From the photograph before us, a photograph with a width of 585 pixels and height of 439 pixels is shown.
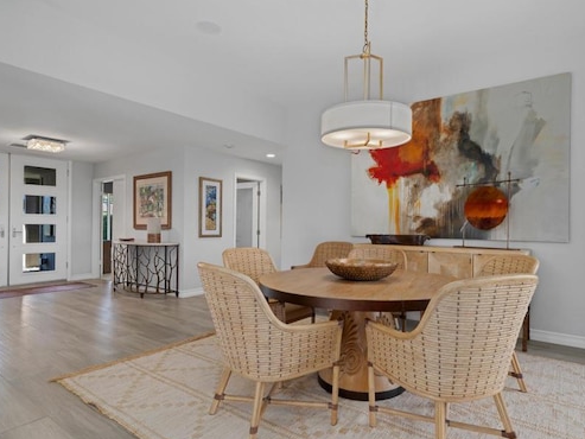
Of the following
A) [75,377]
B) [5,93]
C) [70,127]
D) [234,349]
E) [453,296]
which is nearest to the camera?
[453,296]

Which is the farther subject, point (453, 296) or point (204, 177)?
point (204, 177)

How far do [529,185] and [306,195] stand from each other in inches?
102

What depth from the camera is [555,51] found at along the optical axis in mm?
3306

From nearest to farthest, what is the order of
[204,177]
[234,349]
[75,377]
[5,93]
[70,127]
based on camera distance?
1. [234,349]
2. [75,377]
3. [5,93]
4. [70,127]
5. [204,177]

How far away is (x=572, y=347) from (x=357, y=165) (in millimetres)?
2747

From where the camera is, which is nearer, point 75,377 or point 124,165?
point 75,377

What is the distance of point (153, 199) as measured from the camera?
6.15 m

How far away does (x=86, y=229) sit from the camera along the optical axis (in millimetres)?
7552

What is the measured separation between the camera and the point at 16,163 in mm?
6650

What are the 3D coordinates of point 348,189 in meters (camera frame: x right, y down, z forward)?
(0.69, -0.37, 4.65)

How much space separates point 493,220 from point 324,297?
241 cm

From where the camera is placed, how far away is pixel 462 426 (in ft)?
5.45

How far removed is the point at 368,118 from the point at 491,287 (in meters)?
1.17

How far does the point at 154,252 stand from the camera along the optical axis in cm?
601

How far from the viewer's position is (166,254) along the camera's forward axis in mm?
5825

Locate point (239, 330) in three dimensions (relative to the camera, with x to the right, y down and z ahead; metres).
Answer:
(-0.25, 0.52, 1.77)

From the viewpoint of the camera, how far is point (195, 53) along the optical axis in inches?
145

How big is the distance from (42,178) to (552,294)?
25.7 feet

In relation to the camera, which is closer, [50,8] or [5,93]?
[50,8]

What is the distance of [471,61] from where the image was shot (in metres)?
3.74

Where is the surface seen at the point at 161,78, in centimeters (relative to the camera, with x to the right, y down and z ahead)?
(-124, -134, 372)

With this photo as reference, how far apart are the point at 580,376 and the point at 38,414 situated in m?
3.41
